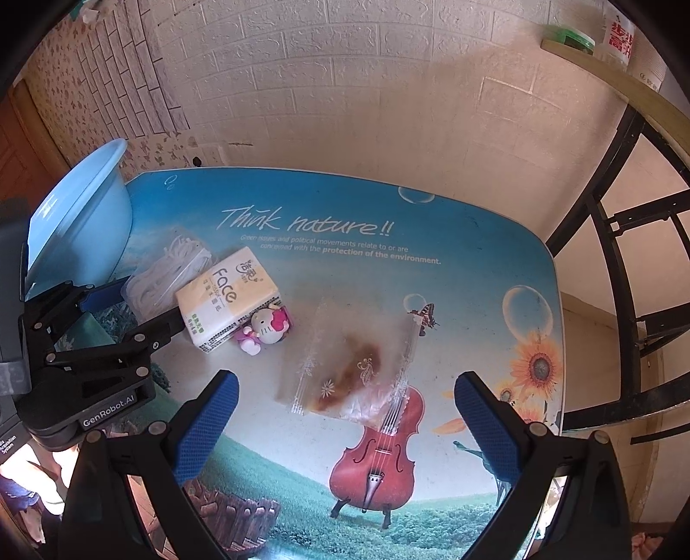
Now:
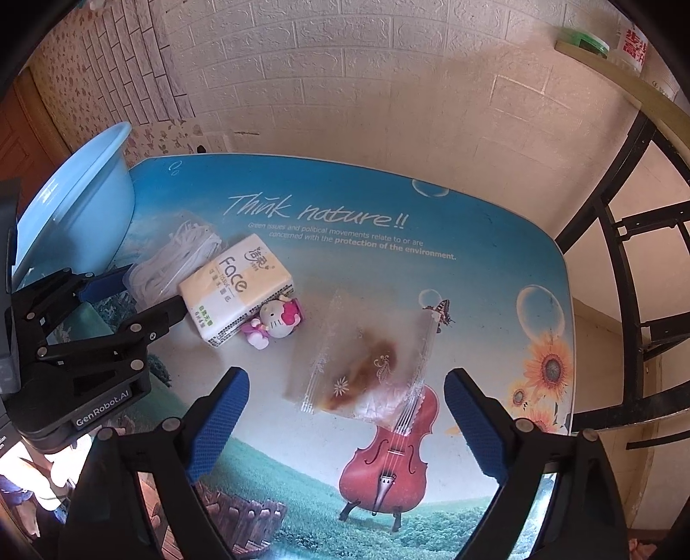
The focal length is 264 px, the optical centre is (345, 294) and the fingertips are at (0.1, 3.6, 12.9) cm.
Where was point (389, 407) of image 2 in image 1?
[374, 408]
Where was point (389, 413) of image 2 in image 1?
[374, 414]
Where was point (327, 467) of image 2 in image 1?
[317, 465]
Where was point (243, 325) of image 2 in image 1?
[235, 333]
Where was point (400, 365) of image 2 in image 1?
[384, 367]
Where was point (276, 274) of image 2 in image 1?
[264, 286]
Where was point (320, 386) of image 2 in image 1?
[309, 388]
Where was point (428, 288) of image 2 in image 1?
[413, 293]
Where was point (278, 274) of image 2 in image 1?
[265, 286]
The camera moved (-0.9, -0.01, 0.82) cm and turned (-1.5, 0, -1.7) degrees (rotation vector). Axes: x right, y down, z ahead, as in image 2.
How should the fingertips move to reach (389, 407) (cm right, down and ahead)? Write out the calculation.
Same point in image 1: (374, 408)
Lens distortion: small
Corrected for the turn = (374, 408) rotated by (1.5, 0, 1.7) degrees = (370, 401)
Shift in x = 370 − 389 = -19 px
Pixels from centre = 370 − 345 = 25 px
Depth = (focal length × move right − pixels from centre × move ahead) ÷ shift = (264 × (-0.9) − 25 × 0.82) ÷ (-19) = (-237.6 − 20.5) ÷ (-19) = -258.1 ÷ (-19) = 13.6 cm
Right of the camera ≈ 2.5 cm
Down from the camera ≈ 6.3 cm
Offset = (right, down, depth) − fingertips = (2.5, 6.3, 13.6) − (0.1, 3.6, 12.9) = (2.4, 2.7, 0.7) cm
Between the fingers? no
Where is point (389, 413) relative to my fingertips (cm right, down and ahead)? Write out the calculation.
Same point in image 1: (374, 414)
Lens distortion: small
Corrected for the turn = (374, 414) rotated by (1.5, 0, 1.7) degrees = (370, 407)
Shift in x = 370 − 389 = -19 px
Pixels from centre = 370 − 345 = 25 px
Depth = (focal length × move right − pixels from centre × move ahead) ÷ shift = (264 × (-0.9) − 25 × 0.82) ÷ (-19) = (-237.6 − 20.5) ÷ (-19) = -258.1 ÷ (-19) = 13.6 cm
Right of the camera ≈ 2.5 cm
Down from the camera ≈ 6.7 cm
Offset = (right, down, depth) − fingertips = (2.5, 6.7, 13.6) − (0.1, 3.6, 12.9) = (2.4, 3.1, 0.7) cm
Between the fingers? no
